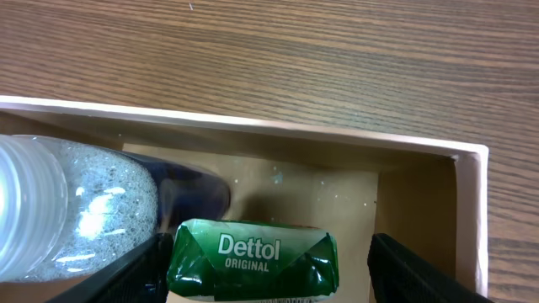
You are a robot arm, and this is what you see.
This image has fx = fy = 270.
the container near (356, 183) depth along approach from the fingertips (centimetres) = 8.2
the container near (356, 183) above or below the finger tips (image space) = above
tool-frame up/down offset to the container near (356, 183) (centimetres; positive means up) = -2.3
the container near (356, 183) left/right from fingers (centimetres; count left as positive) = -5.8
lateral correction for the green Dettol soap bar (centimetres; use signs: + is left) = 0.7
